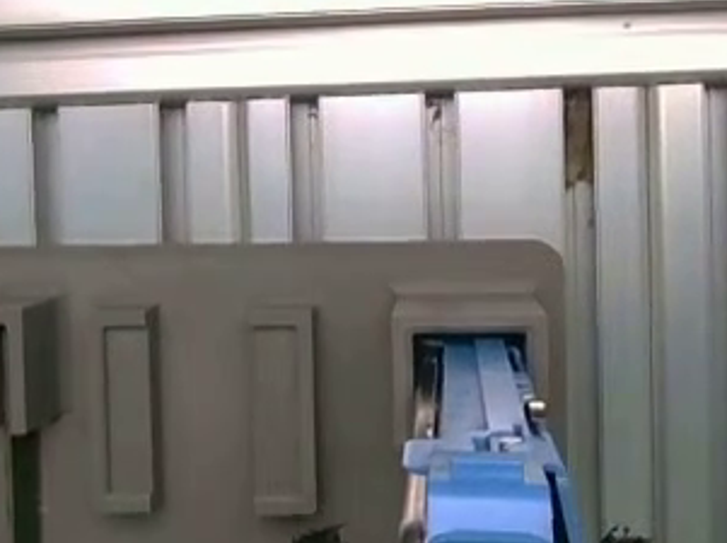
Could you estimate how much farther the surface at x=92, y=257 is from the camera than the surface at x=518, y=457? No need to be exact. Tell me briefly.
About 134 mm further away.
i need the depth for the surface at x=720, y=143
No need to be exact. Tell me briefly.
270 mm, roughly.
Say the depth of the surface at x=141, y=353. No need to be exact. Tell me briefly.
It's roughly 276 mm from the lens.
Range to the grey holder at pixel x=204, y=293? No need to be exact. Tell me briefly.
It's roughly 278 mm from the lens.
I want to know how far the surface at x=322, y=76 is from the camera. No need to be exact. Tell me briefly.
277 mm, roughly.
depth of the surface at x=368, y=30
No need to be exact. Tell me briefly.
Looks like 274 mm.
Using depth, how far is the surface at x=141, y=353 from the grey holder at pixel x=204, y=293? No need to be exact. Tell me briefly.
I get 24 mm.
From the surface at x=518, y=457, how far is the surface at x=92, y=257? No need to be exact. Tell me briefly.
About 172 mm apart.
